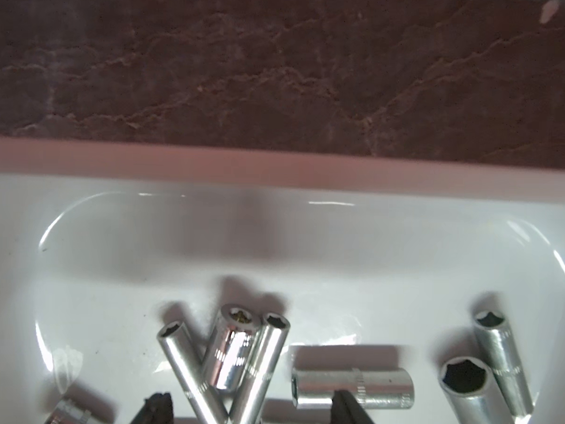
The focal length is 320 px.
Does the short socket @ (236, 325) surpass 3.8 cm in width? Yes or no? No.
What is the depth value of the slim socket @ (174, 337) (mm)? Somewhere near 125 mm.
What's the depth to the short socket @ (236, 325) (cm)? About 12 cm.
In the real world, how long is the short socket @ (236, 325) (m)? Approximately 0.03 m.
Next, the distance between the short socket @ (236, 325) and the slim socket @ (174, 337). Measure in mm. Straight line: 26 mm.
